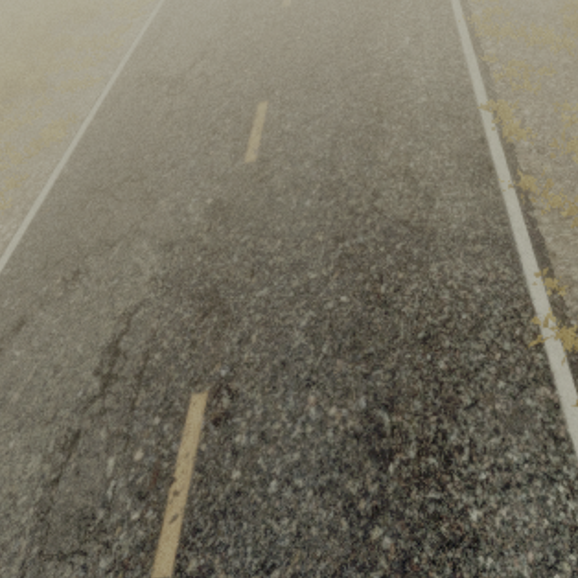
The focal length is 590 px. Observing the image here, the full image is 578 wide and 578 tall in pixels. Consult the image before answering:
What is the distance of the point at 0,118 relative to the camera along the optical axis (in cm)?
1364

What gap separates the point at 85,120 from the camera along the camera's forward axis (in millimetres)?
12065

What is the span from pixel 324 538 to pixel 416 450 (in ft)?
3.49

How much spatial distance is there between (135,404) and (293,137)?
477cm

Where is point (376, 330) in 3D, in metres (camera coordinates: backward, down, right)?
(-6.22, 0.43, 0.96)

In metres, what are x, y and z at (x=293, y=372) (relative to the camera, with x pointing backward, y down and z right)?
(-6.18, 0.85, 0.09)

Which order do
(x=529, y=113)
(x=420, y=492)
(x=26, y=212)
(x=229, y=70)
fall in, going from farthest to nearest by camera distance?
(x=229, y=70) > (x=26, y=212) > (x=529, y=113) > (x=420, y=492)

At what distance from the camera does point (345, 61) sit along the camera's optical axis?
34.6ft

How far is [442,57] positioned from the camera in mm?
9831

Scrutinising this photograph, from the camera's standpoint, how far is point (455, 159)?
784 centimetres

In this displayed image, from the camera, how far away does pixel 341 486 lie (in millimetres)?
5187

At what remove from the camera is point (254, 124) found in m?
9.87

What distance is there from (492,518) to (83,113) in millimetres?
11155

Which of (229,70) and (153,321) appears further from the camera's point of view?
(229,70)

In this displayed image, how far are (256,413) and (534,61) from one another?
24.6 ft

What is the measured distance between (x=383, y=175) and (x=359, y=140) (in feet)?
3.31

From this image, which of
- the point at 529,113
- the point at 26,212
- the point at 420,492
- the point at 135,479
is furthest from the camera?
the point at 26,212

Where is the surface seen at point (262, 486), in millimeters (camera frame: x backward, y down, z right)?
(-5439, 1752, -189)

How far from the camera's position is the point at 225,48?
487 inches

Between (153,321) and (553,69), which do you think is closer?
(153,321)

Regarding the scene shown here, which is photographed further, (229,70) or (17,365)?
(229,70)

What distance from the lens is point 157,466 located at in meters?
5.96

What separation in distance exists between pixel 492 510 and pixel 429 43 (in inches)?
335
